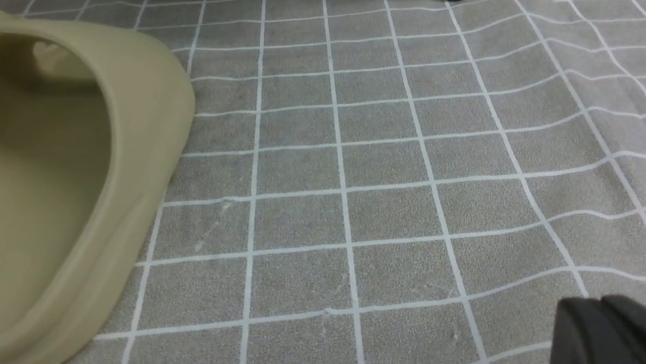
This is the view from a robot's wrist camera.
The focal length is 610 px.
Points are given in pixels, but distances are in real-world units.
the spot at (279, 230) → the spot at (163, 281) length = 0.06 m
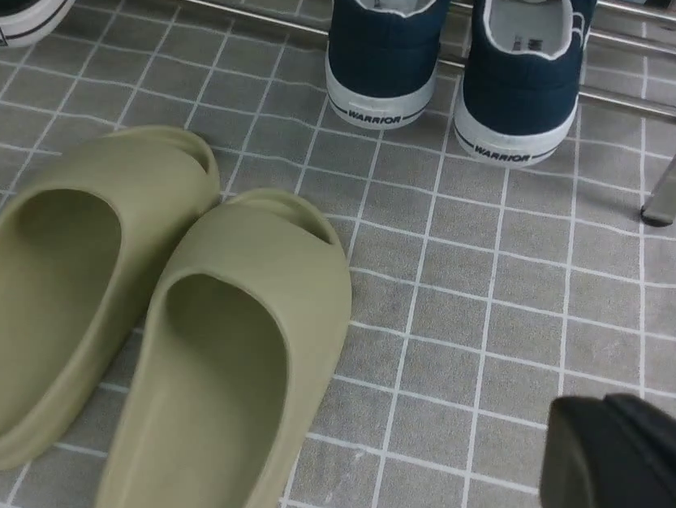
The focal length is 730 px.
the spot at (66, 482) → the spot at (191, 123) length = 0.28 m
